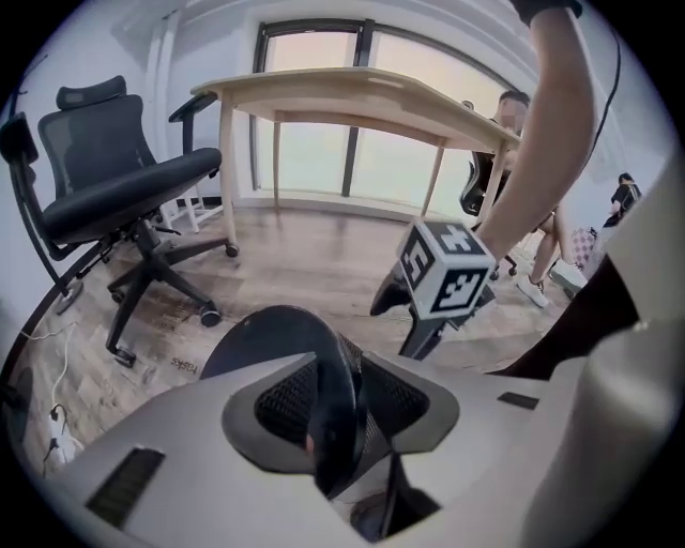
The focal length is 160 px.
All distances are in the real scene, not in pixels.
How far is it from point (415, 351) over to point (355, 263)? about 0.63 m
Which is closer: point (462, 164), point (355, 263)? point (355, 263)
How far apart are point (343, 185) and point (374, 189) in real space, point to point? about 0.31 m
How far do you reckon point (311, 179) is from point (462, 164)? about 1.53 m
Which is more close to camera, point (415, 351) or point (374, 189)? point (415, 351)
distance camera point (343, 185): about 1.44 m
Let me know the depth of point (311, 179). about 1.43 m
